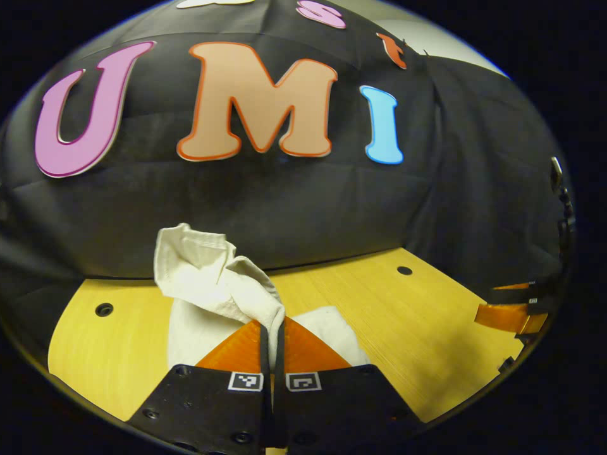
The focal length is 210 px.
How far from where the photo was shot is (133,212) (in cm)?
27.9

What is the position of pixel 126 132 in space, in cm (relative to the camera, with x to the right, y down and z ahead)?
(-29.3, -19.3, 20.7)

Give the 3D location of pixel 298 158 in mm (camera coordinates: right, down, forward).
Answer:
(-8, -159, 393)

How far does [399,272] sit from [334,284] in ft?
0.713

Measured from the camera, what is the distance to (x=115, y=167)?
0.737 feet

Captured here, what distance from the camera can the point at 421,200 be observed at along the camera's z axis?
60.8 cm

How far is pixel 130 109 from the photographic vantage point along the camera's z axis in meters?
0.188

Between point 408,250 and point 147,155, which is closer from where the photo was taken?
point 147,155

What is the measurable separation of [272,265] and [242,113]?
1.233ft

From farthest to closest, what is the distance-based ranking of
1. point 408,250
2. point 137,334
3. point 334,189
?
1. point 408,250
2. point 334,189
3. point 137,334

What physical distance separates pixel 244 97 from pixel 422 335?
0.624 meters

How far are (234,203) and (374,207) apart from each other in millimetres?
366

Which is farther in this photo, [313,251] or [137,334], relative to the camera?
[313,251]

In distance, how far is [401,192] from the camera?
55.4 centimetres

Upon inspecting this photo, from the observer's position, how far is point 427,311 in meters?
0.377

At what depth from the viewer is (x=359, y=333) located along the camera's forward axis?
32.7cm

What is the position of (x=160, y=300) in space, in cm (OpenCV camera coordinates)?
(-30.3, 18.2, 33.2)

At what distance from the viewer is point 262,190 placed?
38.6 centimetres

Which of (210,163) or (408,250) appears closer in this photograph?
(210,163)

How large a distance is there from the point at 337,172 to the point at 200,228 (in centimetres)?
32.6

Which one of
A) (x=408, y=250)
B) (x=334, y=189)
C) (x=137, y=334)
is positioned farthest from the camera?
(x=408, y=250)

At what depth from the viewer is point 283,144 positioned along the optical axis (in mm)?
367

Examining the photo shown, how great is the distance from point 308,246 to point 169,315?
0.363 metres
